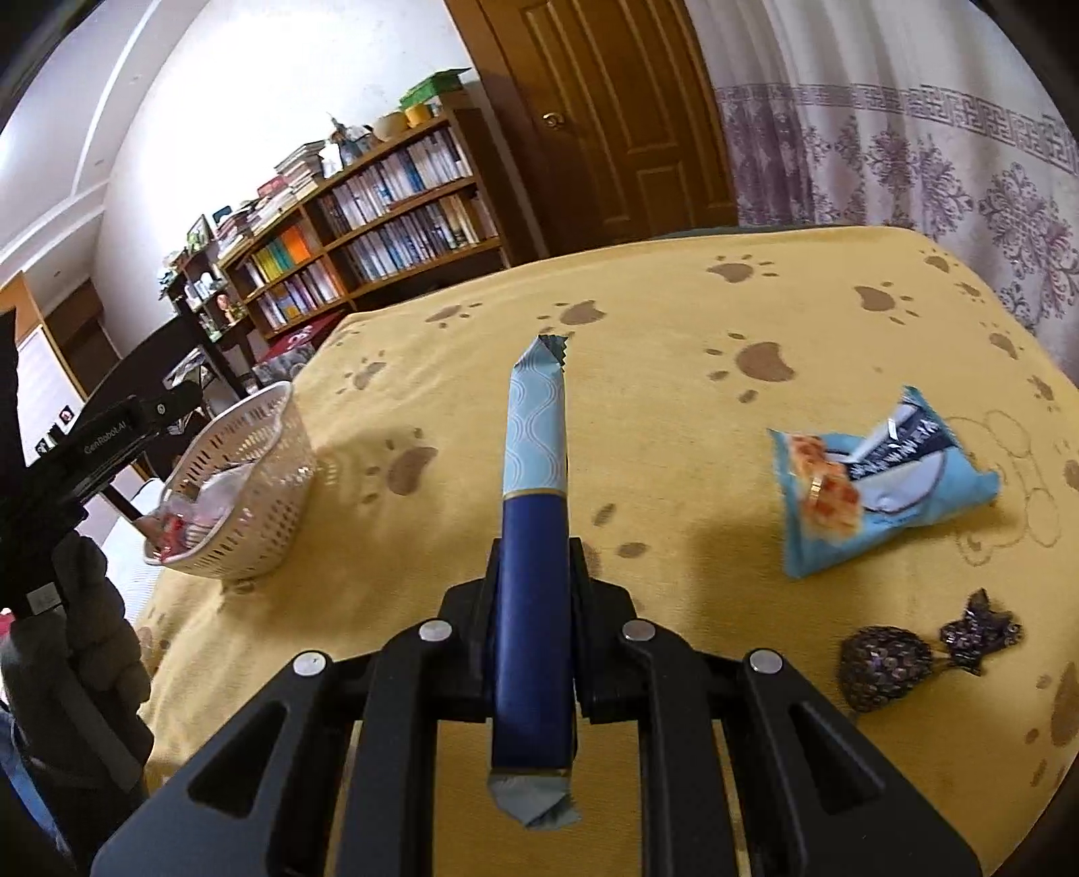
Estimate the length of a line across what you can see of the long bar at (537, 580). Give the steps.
Real size: about 1.6 cm
Endpoints: (498, 582), (570, 580)
Apparent size = sqrt((570 - 498)^2 + (582 - 580)^2) = 72 px
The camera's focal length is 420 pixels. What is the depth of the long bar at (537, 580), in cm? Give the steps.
Distance from the camera = focal length * real size / apparent size = 420 * 1.6 / 72 = 9.3 cm
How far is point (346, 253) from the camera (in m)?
1.59
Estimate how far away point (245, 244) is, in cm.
154.1
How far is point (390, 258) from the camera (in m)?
1.58
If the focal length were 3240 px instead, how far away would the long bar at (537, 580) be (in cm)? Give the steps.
Distance from the camera = focal length * real size / apparent size = 3240 * 1.6 / 72 = 72.0 cm
